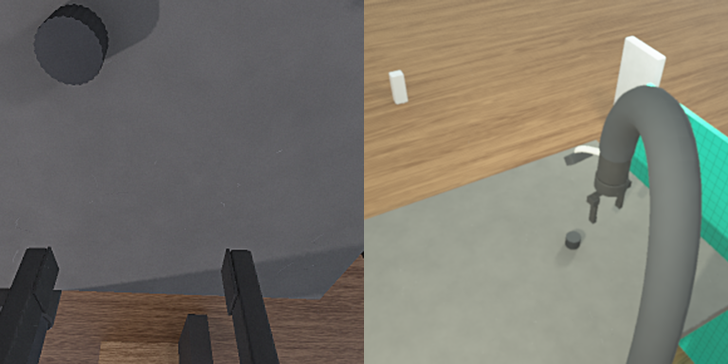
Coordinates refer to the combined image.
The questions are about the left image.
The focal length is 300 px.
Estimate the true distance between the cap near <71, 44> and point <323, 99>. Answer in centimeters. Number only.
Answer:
18.6
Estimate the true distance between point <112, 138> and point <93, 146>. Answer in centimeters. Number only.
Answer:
1.8
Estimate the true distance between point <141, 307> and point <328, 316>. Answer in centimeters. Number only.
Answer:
138.0
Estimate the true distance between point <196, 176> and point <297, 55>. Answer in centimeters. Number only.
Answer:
12.6
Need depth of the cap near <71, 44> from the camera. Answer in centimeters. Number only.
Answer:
17.0
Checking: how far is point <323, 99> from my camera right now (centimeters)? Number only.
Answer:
23.9
